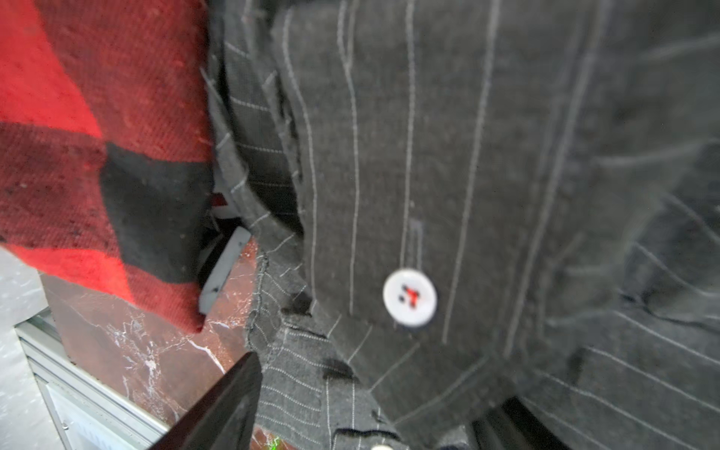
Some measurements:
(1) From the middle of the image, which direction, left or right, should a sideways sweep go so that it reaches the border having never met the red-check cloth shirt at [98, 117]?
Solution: right
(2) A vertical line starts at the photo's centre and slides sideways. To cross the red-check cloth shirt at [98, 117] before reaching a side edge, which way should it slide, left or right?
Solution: left
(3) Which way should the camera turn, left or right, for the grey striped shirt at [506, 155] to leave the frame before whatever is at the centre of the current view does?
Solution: left
